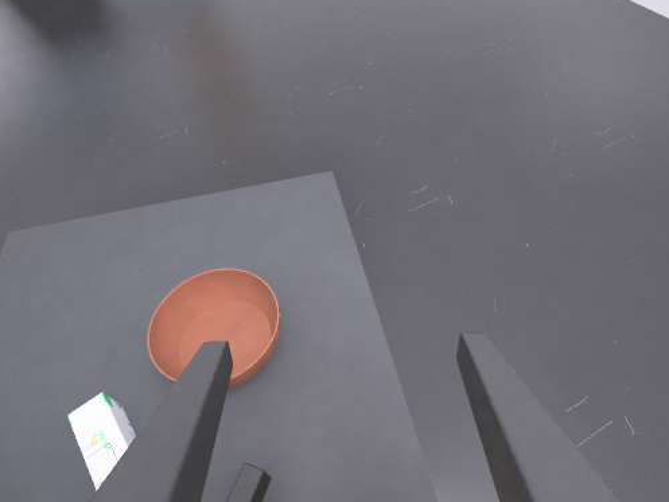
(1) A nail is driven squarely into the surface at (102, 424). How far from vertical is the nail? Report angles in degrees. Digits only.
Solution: 0
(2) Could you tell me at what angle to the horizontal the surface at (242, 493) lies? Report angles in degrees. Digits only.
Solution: 0
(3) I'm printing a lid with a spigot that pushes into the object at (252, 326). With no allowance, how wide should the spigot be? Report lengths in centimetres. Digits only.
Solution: 9.6
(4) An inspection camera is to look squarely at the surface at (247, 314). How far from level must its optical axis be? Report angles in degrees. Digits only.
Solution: 90
